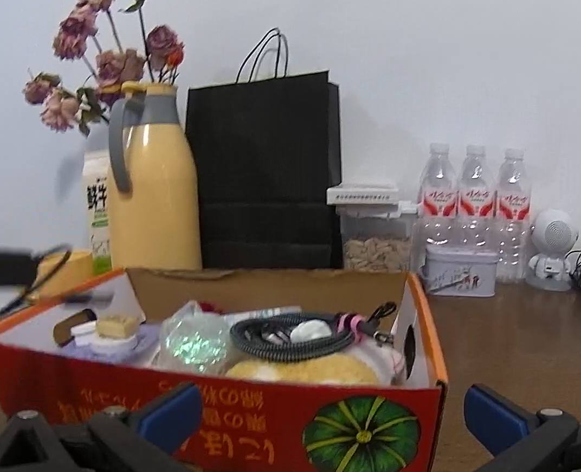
Which one is less deep in the scene, the point at 532,136 or the point at 170,331?

point at 170,331

From the camera's viewpoint, is the point at 32,152 closer in than the point at 468,356?

No.

Find the difference in distance from the camera, the point at 402,349 versus the point at 537,402. [mm] No need to be exact. Digits only.

66

Compute the depth of the point at 79,174 in camera coordinates. [mm] No need to be exact. Digits only.

856

How far would I have to move to get from the point at 79,174 to the point at 170,331 in a straight line in mm? No need to be exact. Digits only.

761

I'm wondering how far the point at 537,402 is from the point at 402,349. [mm] No need to be exact. Digits only.

123

